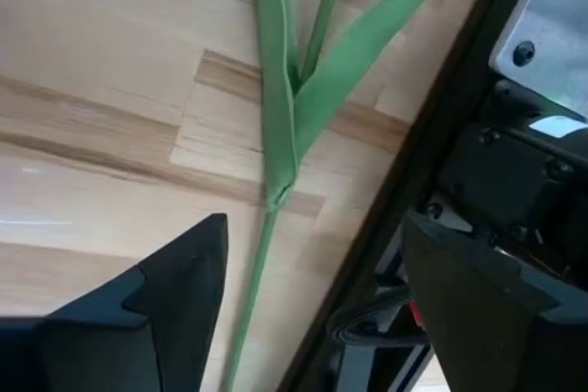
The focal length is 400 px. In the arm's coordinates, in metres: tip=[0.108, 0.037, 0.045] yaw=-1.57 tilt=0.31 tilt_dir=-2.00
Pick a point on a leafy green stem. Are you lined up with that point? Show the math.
Leafy green stem: pixel (279, 157)
Going straight down, the gripper lands at: (277, 154)
Error right in the image ≈ 0.001 m
Error up in the image ≈ -0.002 m
Image right, in the arm's axes = (cos(yaw), sin(yaw)) = (cos(-1.57), sin(-1.57)) = (0.001, -1.000)
Image up, in the arm's axes = (-sin(yaw), cos(yaw)) = (1.000, 0.001)
Move = error right * image right + error up * image up = 0.001 * (0.001, -1.000) + (-0.002) * (1.000, 0.001) = (-0.002, -0.001) m
Goal = tip + move = (0.108, 0.037) + (-0.002, -0.001) = (0.106, 0.036) m
Distance to move = sqrt((-0.002)^2 + (-0.001)^2) = 0.002 m
Lined up (within 0.02 m)? 0.002 < 0.02, so yes
